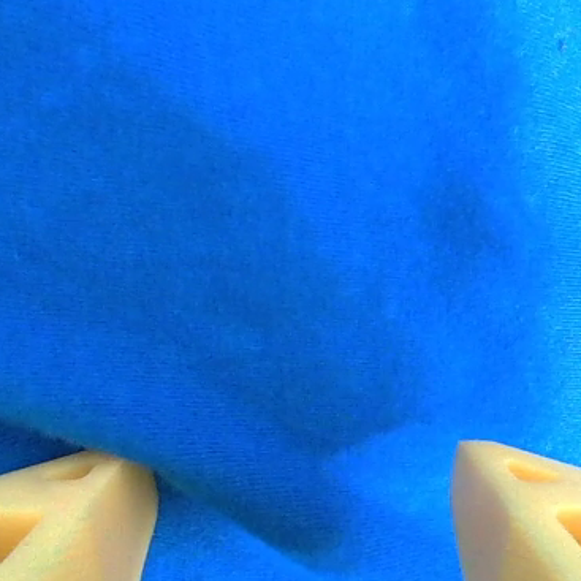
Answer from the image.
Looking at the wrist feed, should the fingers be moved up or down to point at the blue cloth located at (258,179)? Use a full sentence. It has to go up to point at the blue cloth.
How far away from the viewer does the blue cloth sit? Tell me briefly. It's 3in away.
